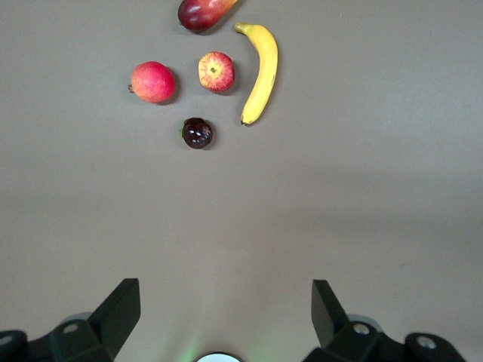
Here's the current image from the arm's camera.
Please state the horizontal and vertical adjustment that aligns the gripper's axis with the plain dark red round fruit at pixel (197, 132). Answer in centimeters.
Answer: 7.9 centimeters to the left and 12.6 centimeters up.
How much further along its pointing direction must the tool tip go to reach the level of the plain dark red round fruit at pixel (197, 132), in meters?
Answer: 0.405 meters.
